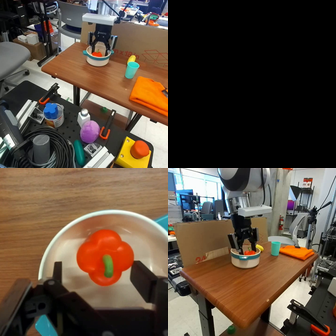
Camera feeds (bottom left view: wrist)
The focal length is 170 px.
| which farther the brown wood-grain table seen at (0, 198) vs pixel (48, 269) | the brown wood-grain table seen at (0, 198) |
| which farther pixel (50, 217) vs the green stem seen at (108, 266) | pixel (50, 217) |
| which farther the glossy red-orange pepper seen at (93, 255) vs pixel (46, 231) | pixel (46, 231) |
